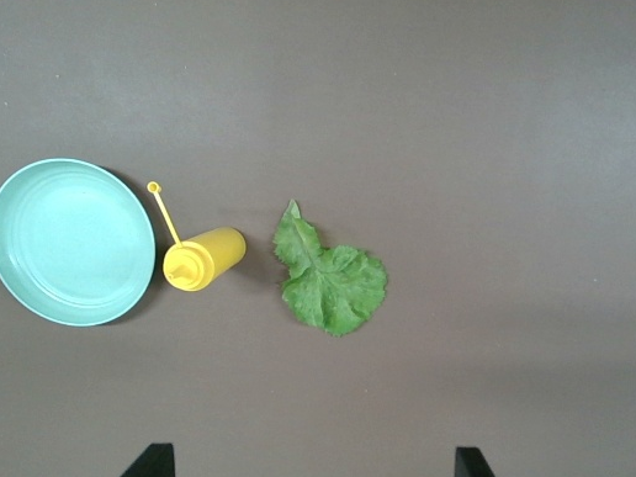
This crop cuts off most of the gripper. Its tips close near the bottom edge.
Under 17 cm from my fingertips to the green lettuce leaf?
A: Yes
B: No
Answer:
B
